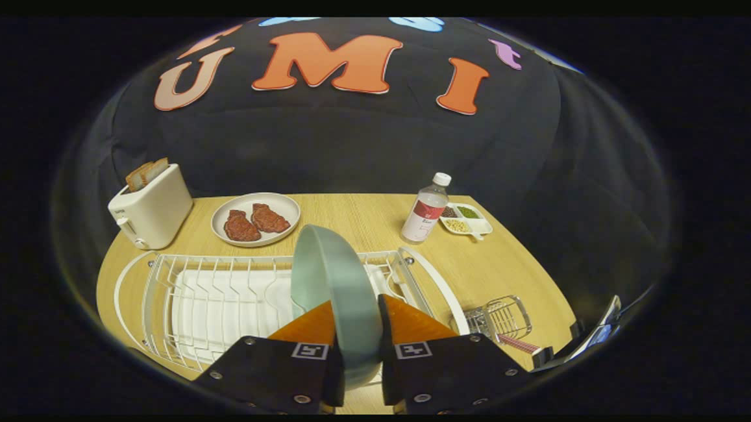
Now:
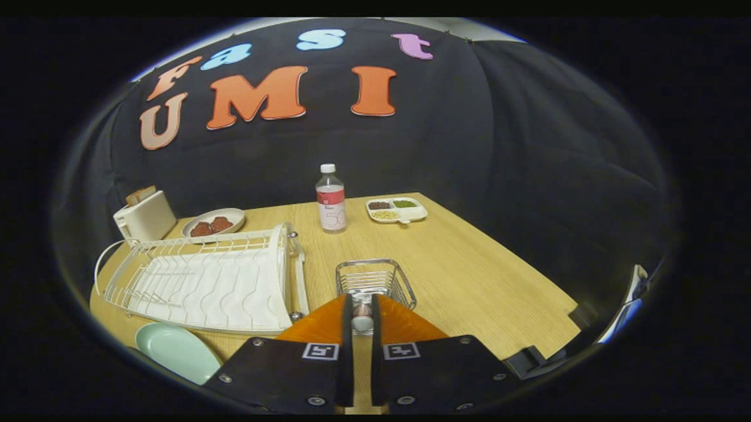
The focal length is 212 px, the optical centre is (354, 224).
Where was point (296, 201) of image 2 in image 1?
[351, 190]
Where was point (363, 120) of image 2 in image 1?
[443, 113]
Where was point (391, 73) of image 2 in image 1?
[484, 73]
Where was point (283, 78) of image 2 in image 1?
[371, 48]
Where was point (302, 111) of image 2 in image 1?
[385, 88]
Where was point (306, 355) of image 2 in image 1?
on the gripper
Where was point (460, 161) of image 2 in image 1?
[510, 171]
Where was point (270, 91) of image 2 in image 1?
[352, 58]
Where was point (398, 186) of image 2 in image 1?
[453, 185]
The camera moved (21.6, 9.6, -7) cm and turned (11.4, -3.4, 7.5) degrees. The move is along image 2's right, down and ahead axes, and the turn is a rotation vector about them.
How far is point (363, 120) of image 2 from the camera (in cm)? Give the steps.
In image 1: (443, 113)
Lens distortion: too large to triangulate
Depth ≈ 62.1 cm
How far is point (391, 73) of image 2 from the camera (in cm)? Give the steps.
In image 1: (484, 73)
Lens distortion: too large to triangulate
Depth ≈ 54.3 cm
